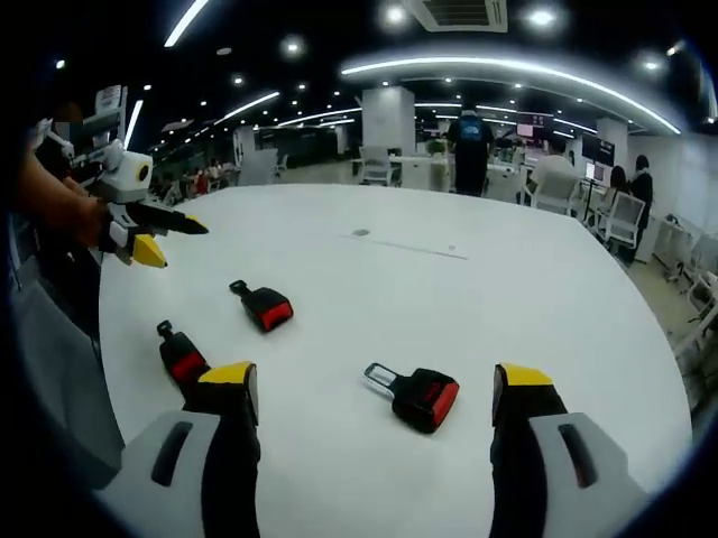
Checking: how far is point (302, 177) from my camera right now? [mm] 5008 millimetres, roughly.
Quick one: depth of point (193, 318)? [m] That's 0.303 metres.
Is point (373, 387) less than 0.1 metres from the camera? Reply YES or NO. NO
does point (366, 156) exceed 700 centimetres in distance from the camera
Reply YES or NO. NO
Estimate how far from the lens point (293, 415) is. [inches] 7.2 inches.
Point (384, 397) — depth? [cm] That's 20.2 centimetres.
